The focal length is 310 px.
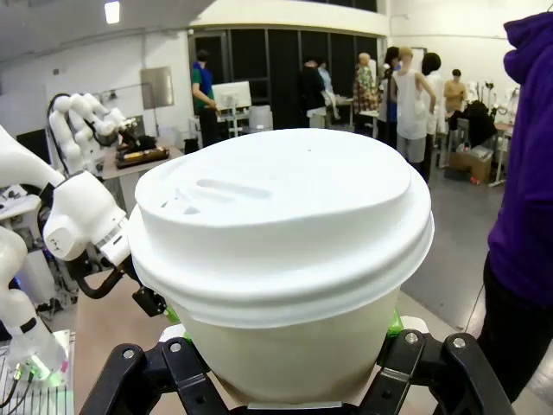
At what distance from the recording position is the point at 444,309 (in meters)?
1.870

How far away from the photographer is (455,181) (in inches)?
157.05

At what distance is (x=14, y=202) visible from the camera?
179.7 cm

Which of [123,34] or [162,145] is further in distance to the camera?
[123,34]

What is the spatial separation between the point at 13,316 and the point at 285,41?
6.794 m

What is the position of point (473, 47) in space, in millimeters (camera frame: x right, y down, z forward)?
(3909, -3313, 4731)

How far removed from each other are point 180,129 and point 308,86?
9.263 ft

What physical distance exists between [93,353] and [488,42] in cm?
689.7

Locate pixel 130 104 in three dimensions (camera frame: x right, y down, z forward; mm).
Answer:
(-2843, -2144, 5434)

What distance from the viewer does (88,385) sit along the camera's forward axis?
51.5 centimetres

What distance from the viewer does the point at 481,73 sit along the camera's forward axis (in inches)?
188.04

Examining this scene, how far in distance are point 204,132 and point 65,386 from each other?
409.1 centimetres

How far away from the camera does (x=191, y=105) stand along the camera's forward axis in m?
5.994

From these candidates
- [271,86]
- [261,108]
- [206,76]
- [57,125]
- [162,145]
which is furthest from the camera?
[271,86]

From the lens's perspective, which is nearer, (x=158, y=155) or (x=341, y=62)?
(x=158, y=155)

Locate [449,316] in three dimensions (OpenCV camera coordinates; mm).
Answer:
(1152, 677, 1805)

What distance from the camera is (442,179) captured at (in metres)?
4.071

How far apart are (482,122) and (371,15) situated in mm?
4727

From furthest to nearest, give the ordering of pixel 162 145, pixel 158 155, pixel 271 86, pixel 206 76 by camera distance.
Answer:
pixel 271 86
pixel 206 76
pixel 162 145
pixel 158 155

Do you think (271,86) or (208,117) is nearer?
(208,117)

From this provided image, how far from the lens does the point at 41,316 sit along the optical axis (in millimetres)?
1900

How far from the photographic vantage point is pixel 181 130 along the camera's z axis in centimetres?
607.8

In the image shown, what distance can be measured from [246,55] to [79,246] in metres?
6.309
